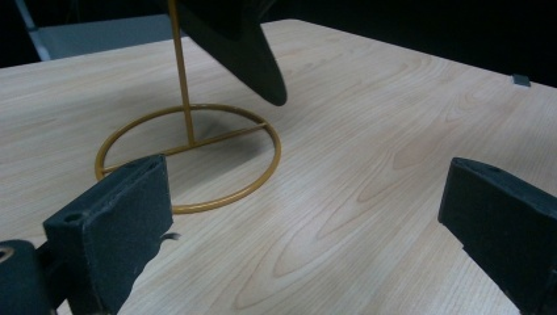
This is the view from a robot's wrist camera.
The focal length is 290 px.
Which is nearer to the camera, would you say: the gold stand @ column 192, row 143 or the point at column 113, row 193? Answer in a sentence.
That's the point at column 113, row 193.
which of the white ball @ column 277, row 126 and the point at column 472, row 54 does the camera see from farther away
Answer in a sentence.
I don't see any white ball in this image.
